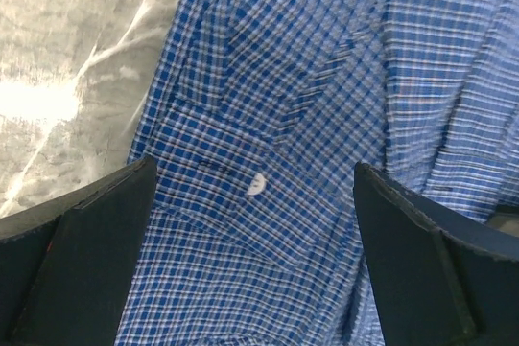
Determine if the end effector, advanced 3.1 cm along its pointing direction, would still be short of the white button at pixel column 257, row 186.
No

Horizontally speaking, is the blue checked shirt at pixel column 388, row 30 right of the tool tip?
Yes

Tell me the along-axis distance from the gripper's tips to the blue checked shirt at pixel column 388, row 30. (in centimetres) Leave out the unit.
8.7

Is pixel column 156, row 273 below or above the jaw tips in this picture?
Below

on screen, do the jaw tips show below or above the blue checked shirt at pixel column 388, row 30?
Below

